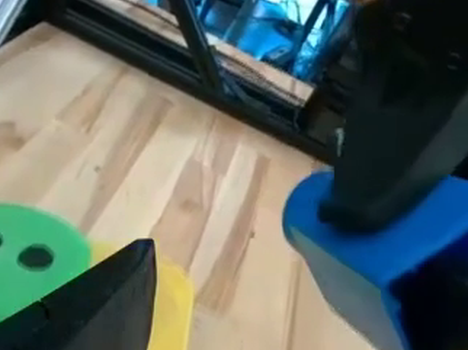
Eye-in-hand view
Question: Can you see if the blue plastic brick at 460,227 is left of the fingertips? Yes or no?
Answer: No.

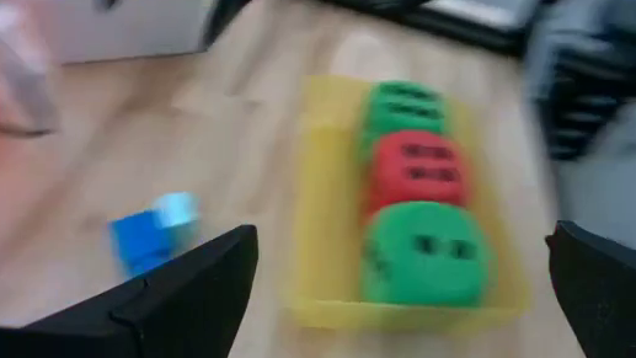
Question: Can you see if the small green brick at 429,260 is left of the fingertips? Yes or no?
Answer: No.

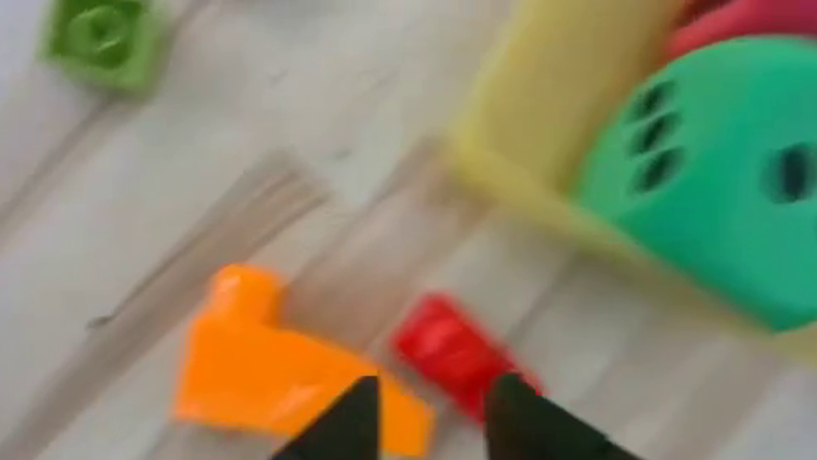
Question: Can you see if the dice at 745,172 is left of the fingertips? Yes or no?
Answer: No.

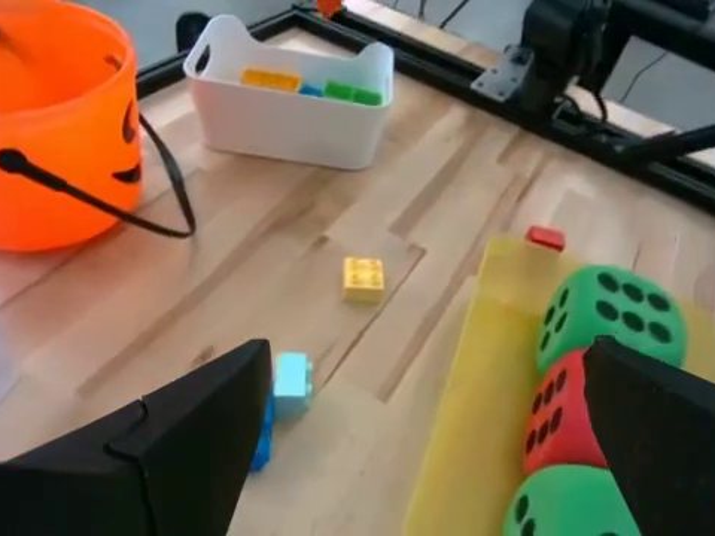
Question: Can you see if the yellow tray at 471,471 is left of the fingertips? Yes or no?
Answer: No.

